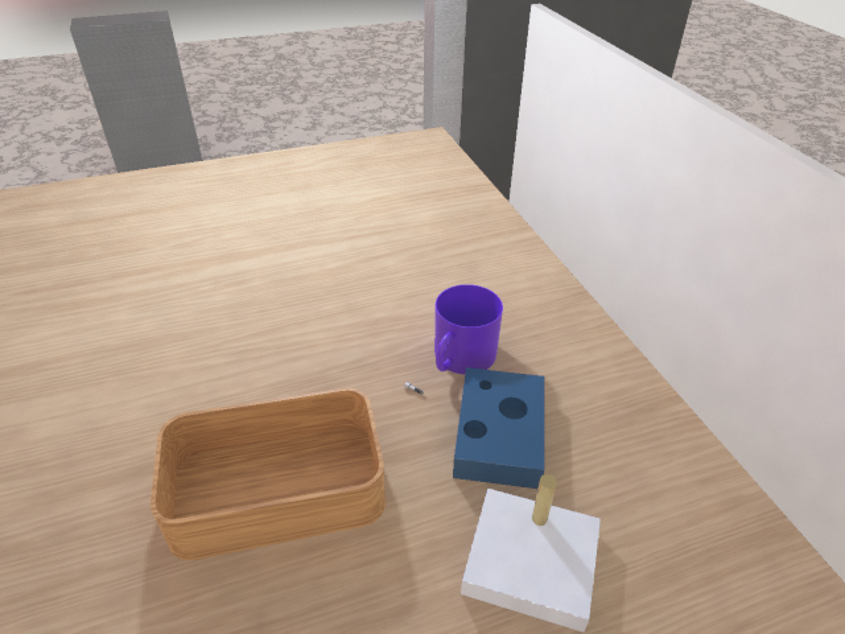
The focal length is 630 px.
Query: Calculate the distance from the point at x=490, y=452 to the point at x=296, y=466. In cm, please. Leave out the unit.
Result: 21.8
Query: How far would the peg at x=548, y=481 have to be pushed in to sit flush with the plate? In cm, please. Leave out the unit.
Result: 6.4
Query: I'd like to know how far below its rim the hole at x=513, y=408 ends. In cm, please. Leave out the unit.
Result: 1.6
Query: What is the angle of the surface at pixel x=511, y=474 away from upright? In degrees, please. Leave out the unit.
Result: 0
